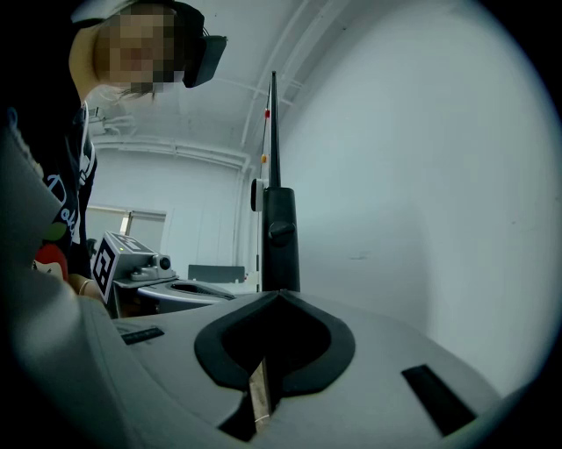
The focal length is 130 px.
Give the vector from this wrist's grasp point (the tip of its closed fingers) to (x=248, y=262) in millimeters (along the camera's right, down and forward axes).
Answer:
(-527, 567, 1879)

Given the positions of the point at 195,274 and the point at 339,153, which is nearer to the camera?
the point at 339,153

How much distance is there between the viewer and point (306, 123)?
1312 millimetres

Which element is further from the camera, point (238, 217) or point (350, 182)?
point (238, 217)

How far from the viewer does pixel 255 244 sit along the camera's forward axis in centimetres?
212.6

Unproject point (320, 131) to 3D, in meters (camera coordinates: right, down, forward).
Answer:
(0.358, -0.864, 1.084)

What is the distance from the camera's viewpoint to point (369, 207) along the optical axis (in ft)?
2.138

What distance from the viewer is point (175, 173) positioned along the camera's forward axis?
1862 mm

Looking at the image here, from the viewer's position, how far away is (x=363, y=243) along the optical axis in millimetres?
664

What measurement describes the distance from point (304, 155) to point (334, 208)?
744mm

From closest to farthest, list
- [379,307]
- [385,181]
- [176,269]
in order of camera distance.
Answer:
[379,307], [385,181], [176,269]

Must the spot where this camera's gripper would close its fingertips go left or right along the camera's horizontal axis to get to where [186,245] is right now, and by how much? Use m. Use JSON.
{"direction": "left", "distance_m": 1.432}

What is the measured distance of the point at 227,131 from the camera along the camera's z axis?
7.373 ft

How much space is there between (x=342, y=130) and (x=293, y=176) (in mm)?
714

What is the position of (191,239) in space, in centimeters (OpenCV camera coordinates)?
(-137.7, 25.7, 178.2)

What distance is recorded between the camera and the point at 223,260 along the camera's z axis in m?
1.901

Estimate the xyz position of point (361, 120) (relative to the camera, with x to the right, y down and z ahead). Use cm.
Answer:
(53.5, -69.6, 68.4)

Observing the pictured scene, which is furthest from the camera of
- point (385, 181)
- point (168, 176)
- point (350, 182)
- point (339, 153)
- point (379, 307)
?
point (168, 176)

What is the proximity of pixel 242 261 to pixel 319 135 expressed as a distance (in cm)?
195.9

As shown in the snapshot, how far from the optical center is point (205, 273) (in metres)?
1.640

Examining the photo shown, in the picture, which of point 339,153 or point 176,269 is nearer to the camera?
point 339,153

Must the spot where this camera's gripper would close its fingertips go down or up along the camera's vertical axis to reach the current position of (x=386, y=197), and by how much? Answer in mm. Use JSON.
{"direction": "up", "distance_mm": 181}

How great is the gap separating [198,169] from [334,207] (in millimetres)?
2374

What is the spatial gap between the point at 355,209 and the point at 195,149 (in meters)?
2.509

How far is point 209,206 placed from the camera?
201.8 centimetres

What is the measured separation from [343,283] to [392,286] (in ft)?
0.973

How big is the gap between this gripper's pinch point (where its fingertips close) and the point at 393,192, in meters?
0.722
